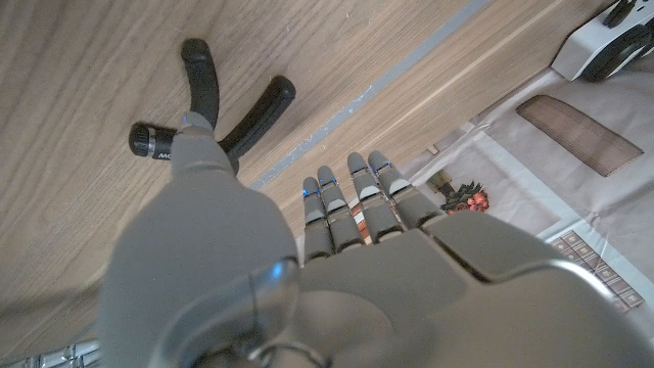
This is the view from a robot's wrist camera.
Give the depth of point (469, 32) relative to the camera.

10.6 in

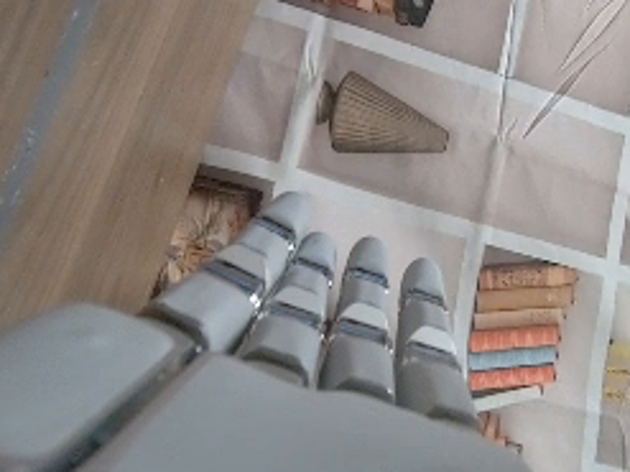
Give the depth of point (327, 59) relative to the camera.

23.2 in

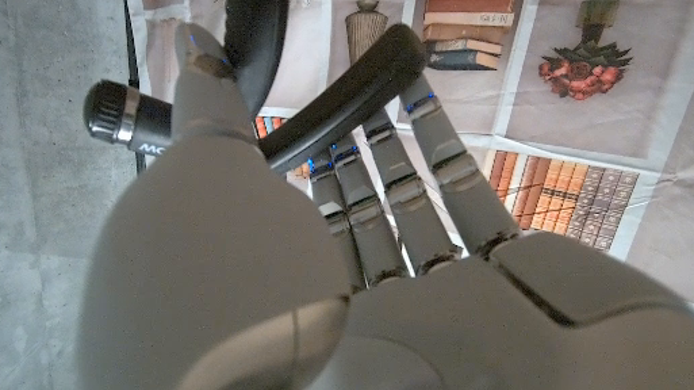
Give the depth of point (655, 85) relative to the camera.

14.9 in

